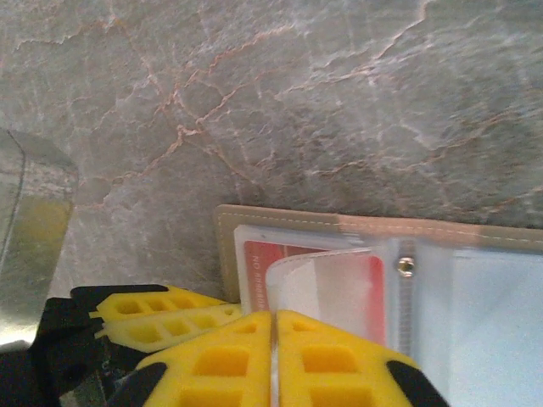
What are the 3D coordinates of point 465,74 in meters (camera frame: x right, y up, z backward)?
(0.053, 0.036, -0.092)

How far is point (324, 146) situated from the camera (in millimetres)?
118

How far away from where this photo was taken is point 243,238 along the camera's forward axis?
0.136 meters

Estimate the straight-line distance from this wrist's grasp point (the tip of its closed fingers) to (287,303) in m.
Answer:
0.035

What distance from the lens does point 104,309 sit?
11.9cm

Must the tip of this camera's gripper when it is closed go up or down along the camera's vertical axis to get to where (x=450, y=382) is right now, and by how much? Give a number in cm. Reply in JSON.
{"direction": "down", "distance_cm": 2.8}

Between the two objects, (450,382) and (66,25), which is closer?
(450,382)

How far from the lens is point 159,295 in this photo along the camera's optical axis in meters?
0.140

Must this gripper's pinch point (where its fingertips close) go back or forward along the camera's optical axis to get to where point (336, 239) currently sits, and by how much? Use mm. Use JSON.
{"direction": "forward", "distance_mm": 28}

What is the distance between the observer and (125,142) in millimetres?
174

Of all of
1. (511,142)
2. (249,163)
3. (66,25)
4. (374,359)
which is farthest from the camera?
(66,25)

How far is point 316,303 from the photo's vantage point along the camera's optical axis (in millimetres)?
125

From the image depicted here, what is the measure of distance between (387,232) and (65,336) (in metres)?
0.109

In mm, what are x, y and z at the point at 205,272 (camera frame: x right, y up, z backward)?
(-34, -36, -165)

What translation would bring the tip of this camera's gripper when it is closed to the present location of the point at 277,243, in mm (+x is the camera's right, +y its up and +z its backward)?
(1, 18, -37)

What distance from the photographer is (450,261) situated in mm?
105

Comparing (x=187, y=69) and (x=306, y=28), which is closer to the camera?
(x=306, y=28)

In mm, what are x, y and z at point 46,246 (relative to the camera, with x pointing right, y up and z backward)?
(-48, -10, -69)

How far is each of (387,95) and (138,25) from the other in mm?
118

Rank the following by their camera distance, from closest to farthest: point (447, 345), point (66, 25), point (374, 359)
point (374, 359) < point (447, 345) < point (66, 25)

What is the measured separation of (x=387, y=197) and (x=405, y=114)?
1.09 inches

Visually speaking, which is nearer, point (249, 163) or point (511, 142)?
point (511, 142)

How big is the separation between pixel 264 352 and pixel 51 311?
0.083m

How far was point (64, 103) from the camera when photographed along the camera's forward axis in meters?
0.194

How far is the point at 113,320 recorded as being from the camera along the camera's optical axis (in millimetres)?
115

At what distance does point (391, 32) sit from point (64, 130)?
19.3cm

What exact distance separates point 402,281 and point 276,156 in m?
0.065
